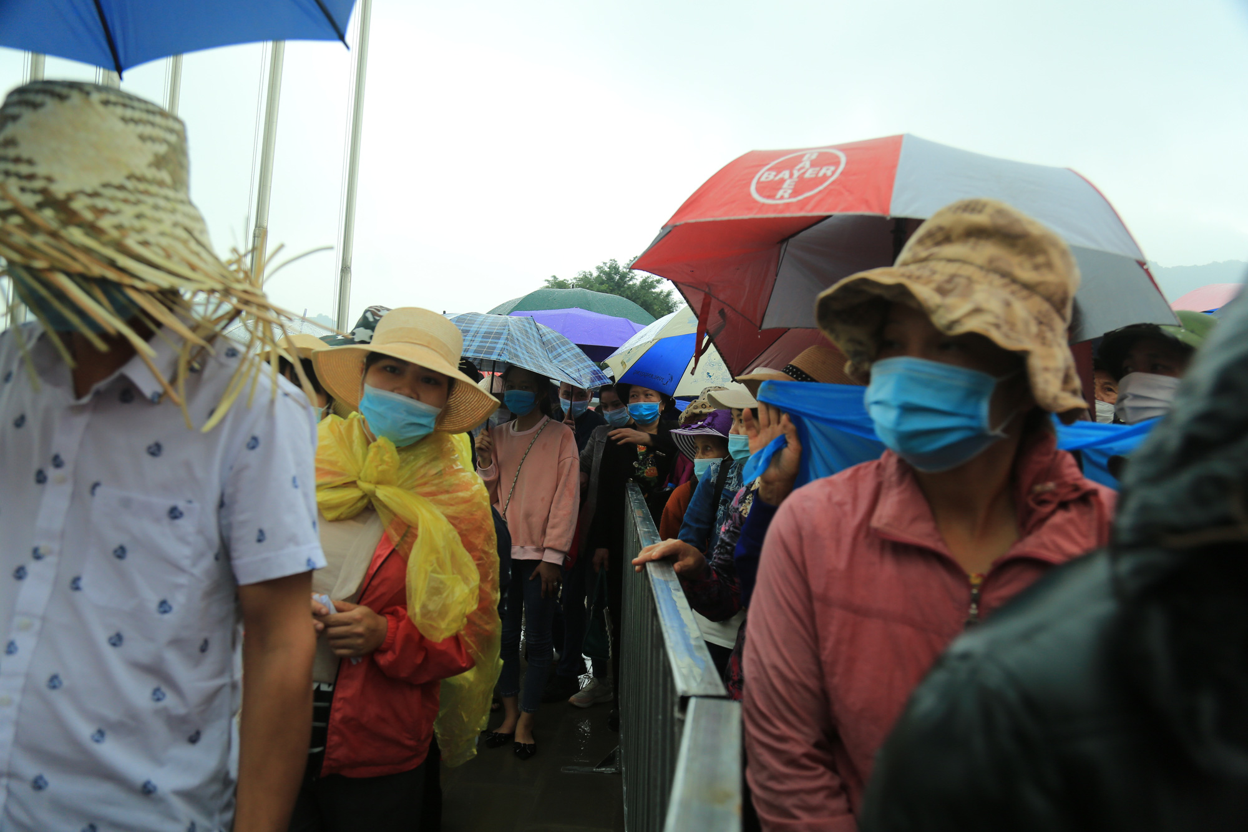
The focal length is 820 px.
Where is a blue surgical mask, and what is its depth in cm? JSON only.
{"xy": [931, 411], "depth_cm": 82.4}
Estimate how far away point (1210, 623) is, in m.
0.398
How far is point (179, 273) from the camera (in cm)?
68.6
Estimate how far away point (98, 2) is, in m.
1.153
